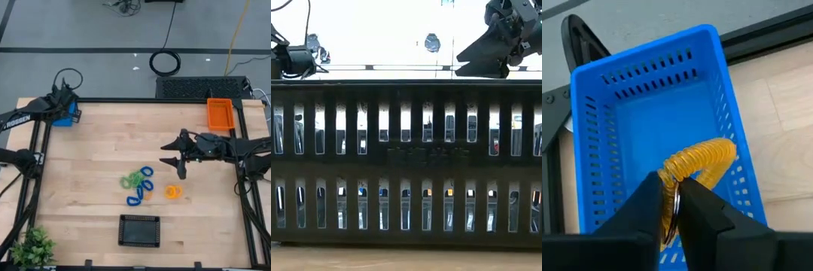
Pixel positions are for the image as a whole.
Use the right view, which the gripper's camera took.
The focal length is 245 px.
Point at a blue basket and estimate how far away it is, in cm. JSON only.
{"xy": [628, 120], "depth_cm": 22.2}
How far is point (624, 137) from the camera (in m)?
0.22
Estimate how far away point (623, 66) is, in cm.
18.5
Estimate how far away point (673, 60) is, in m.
0.18
